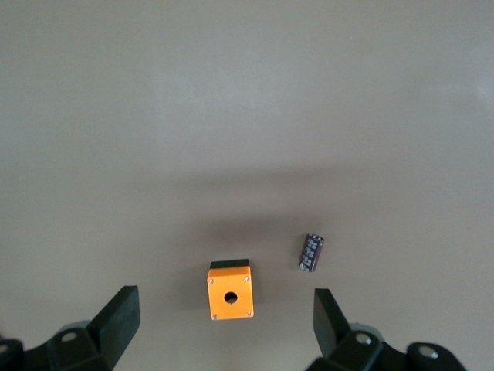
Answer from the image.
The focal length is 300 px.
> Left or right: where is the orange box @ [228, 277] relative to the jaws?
left
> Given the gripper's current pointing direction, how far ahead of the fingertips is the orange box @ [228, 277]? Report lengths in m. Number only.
0.316
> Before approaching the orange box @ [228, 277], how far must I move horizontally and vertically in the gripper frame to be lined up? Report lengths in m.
left 0.019, then down 0.128
